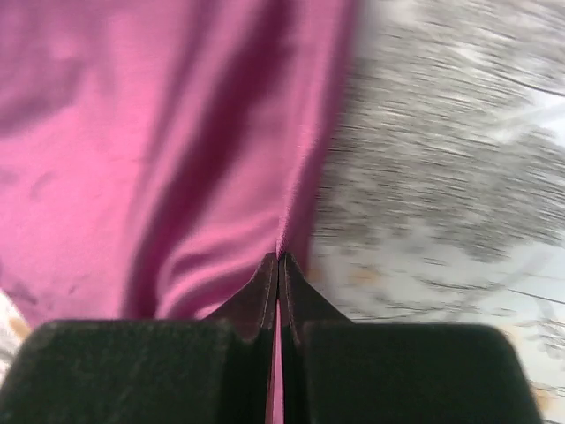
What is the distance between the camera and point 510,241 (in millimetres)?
140

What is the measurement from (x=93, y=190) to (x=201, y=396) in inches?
8.78

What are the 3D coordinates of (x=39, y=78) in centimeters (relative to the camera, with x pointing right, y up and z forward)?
(-13.6, 7.7, 19.2)

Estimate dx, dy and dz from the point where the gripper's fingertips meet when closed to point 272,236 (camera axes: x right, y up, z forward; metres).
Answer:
(-0.004, 0.009, 0.031)

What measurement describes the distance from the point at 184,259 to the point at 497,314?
169 millimetres

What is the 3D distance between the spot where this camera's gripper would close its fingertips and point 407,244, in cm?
5.9

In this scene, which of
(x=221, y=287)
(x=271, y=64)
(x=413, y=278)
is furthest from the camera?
(x=221, y=287)

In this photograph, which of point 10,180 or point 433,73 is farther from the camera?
point 10,180

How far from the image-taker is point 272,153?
16.0 cm

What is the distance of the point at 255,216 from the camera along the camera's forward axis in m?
0.18

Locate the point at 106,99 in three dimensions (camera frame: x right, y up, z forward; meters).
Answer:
(-0.093, 0.061, 0.181)

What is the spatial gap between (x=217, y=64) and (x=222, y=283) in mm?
122

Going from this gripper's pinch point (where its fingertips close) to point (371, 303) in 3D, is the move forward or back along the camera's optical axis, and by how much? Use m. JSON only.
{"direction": "forward", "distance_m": 0.032}

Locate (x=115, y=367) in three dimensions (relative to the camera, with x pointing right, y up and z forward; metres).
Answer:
(-0.015, -0.014, 0.031)

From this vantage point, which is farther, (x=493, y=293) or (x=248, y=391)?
(x=493, y=293)

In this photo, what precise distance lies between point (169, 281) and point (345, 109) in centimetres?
15.8

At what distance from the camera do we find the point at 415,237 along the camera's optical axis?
0.15 m

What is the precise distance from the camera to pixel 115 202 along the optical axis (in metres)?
0.22

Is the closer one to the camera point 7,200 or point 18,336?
point 7,200

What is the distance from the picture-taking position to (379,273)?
170 millimetres

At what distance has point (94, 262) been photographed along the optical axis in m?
0.26

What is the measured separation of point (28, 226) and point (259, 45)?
0.786 ft

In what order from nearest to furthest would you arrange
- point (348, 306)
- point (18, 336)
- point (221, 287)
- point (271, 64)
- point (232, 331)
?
point (232, 331), point (271, 64), point (348, 306), point (221, 287), point (18, 336)

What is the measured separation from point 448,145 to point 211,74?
0.335 ft

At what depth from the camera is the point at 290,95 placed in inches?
5.68

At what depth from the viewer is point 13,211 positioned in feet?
0.86

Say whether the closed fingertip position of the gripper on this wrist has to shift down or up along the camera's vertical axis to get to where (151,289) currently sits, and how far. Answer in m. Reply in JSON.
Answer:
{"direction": "down", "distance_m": 0.032}
